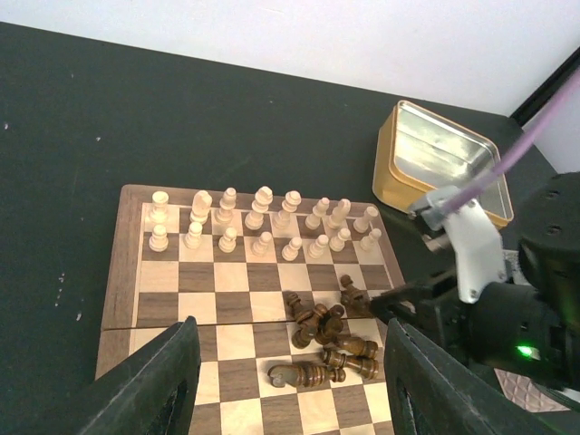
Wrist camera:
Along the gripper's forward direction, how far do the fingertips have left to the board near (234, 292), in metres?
About 0.183 m.
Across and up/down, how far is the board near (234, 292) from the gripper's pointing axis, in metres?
Move 0.054 m left and 0.122 m down.
